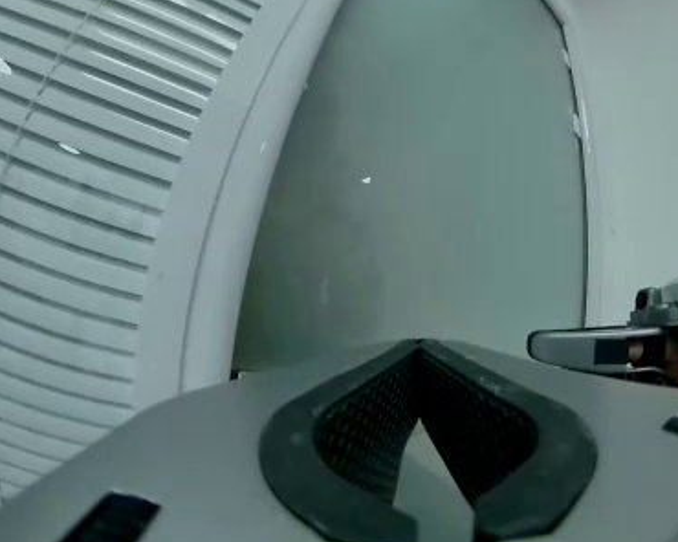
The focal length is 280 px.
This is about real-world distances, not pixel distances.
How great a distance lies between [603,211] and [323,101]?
0.947 m

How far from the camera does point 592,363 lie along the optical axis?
0.506 ft

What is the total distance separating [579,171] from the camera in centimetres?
61.2

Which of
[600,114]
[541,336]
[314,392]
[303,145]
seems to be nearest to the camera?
[314,392]

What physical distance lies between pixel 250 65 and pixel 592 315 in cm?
95.9

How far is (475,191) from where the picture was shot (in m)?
0.396

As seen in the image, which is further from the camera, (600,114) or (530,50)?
(600,114)

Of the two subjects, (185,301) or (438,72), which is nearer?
(185,301)

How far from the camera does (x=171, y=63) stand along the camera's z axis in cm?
17.2

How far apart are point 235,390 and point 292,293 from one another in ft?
0.650

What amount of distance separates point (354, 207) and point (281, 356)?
0.171 m

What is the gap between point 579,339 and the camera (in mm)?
162

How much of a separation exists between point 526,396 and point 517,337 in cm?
50.4

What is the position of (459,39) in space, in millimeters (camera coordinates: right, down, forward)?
(203, -425, 361)

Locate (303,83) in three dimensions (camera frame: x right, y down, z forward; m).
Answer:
(-0.041, -0.171, 0.225)

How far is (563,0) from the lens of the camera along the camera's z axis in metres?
0.616

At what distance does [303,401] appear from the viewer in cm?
7.8

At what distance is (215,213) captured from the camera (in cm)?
19.7

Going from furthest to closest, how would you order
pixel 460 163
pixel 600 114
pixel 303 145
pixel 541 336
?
pixel 600 114 > pixel 460 163 > pixel 303 145 > pixel 541 336

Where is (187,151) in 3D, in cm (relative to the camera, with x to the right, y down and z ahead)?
(-11.2, -8.0, 18.3)

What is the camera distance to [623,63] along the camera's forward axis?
1.835 feet

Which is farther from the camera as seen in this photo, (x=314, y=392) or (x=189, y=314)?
(x=189, y=314)

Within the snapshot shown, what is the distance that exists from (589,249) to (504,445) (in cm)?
87.1
